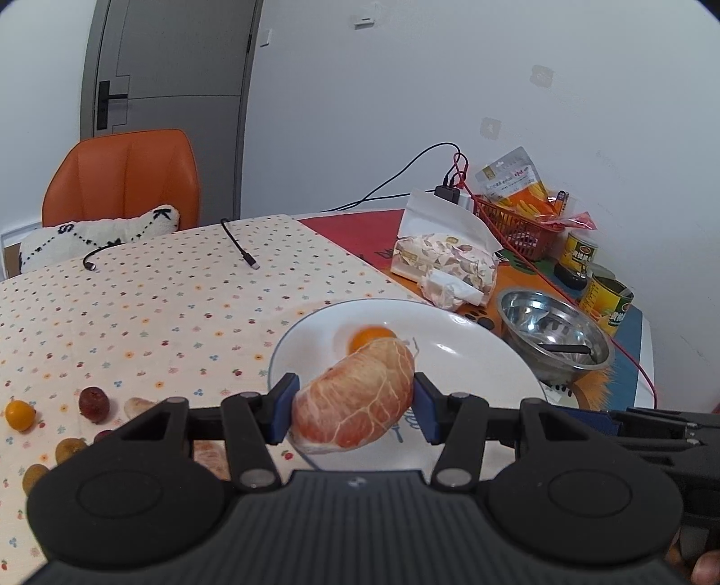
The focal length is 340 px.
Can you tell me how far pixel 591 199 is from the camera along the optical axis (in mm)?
584

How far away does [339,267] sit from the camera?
17.40 inches

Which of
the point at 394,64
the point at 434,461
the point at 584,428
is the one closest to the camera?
the point at 584,428

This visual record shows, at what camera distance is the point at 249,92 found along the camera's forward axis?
4.749 ft

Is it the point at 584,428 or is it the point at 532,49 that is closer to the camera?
the point at 584,428

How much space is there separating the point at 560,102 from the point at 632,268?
0.408 metres

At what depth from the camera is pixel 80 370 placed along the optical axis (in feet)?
0.688

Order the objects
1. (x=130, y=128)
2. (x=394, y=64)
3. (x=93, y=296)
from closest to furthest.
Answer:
(x=93, y=296) < (x=394, y=64) < (x=130, y=128)

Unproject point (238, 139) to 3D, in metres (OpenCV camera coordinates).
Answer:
(-0.636, -0.868, 1.571)

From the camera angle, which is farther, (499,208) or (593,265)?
(499,208)

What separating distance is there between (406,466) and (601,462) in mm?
161

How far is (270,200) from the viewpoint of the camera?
1.516 m

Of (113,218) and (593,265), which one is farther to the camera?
(113,218)

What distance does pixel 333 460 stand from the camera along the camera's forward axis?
18.6 centimetres

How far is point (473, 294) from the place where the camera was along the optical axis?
376 millimetres

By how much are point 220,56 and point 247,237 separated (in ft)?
4.760

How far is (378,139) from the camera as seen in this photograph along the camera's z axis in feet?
3.215

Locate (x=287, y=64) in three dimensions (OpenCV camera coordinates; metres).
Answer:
(-0.303, -1.039, 1.184)

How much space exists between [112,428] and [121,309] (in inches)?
6.25

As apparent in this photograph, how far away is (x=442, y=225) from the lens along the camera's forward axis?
410 mm

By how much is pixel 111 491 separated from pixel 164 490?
0.040 ft

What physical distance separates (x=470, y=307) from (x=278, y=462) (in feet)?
0.992

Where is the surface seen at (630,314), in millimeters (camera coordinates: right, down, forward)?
(542, 28, 499)
